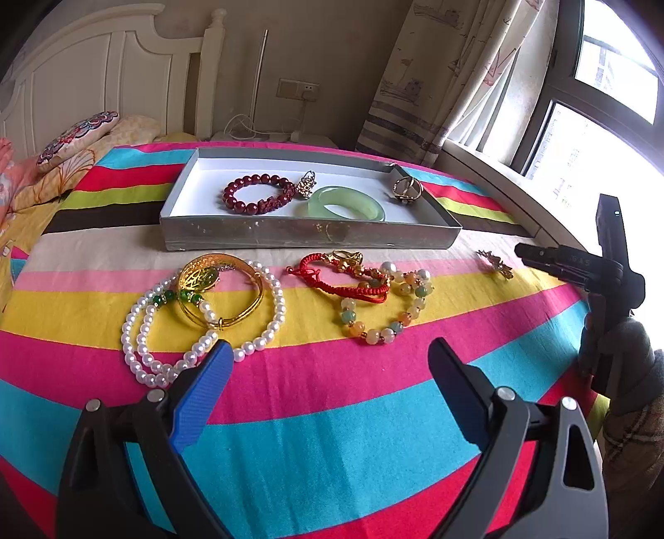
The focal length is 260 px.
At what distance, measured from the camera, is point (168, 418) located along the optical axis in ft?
0.20

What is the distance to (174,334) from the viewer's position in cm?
13.1

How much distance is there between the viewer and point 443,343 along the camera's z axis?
97mm

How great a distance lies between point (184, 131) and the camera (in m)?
0.83

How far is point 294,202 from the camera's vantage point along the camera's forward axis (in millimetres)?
261

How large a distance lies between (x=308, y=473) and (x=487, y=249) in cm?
33.5

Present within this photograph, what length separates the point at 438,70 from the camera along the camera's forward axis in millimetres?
602

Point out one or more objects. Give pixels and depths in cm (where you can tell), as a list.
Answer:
- small gold charm [306, 185]: 28.1 cm
- red cord bracelet [345, 282]
- dark red bead bracelet [257, 195]
- striped curtain [436, 83]: 63.7 cm
- gold ring [407, 189]
- bright window [602, 104]

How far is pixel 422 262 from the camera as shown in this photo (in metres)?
0.24

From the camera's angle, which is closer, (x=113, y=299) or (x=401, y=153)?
(x=113, y=299)

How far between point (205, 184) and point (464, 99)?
66.4cm

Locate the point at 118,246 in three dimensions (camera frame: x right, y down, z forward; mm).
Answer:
(-186, -23, 166)

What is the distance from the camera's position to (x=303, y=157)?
12.61 inches

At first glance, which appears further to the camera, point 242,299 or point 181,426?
point 242,299

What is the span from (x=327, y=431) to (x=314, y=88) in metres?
1.16

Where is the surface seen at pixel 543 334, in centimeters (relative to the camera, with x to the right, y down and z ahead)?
(23.9, 6.9, 20.6)

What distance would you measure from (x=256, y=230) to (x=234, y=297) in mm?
54

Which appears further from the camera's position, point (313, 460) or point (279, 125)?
point (279, 125)
